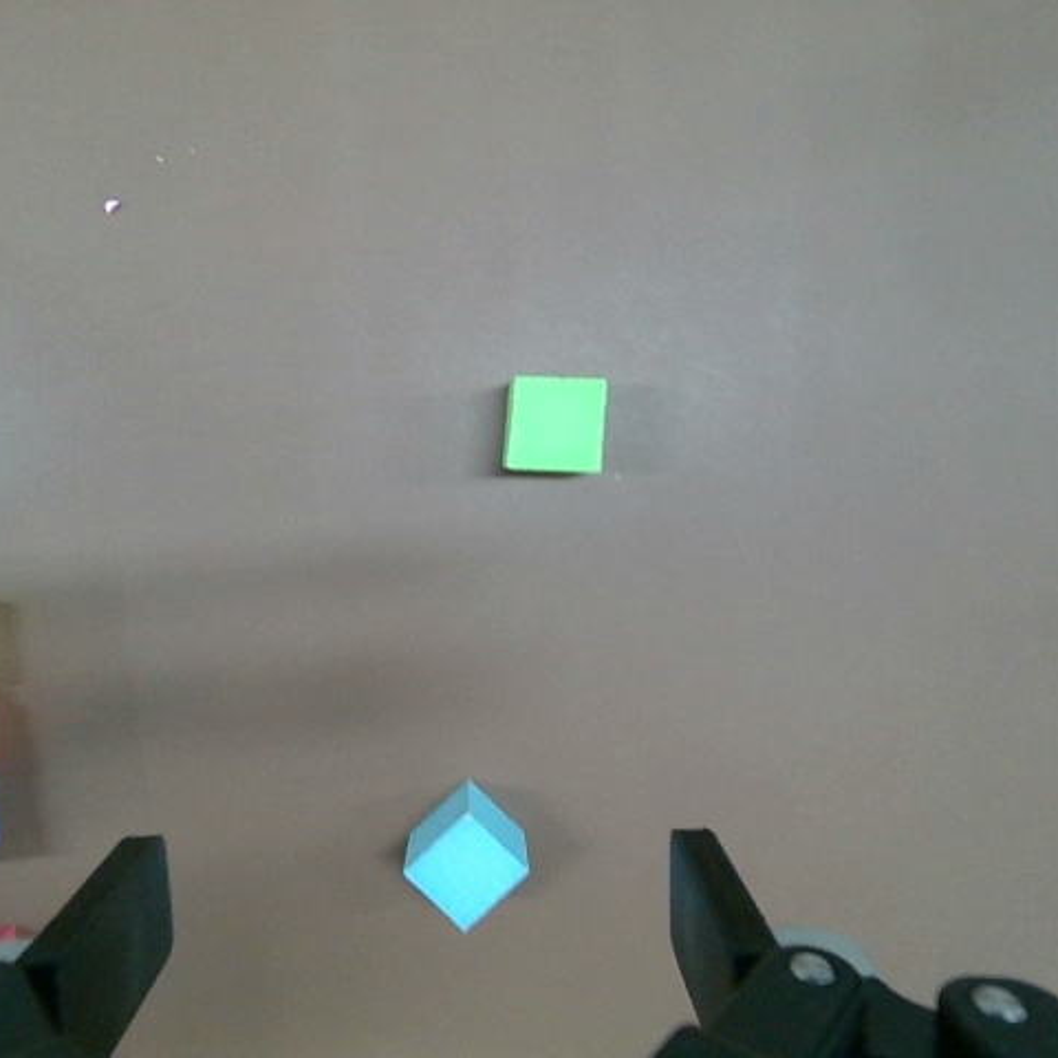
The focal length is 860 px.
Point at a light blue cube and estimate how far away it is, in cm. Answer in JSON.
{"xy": [466, 858], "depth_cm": 56.5}
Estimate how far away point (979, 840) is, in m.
0.62
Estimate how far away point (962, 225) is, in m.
0.58
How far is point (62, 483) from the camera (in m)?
0.59
